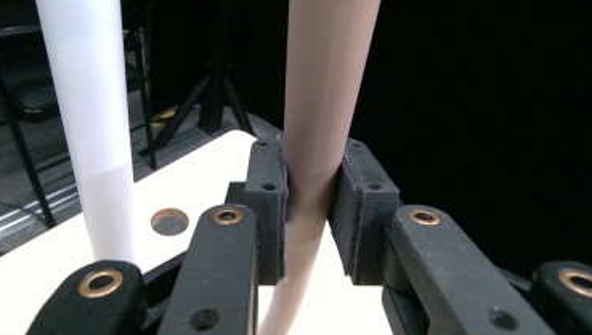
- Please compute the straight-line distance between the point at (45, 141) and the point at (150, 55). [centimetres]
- ~56.2cm
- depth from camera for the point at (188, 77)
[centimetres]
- Roughly 149.4cm from the viewpoint.
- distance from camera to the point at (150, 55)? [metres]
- The point at (150, 55) sits about 1.271m away.
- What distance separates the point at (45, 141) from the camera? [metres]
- I'd estimate 1.340m.
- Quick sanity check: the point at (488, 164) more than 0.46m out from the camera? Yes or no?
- Yes
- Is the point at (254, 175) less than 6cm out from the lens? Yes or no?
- No
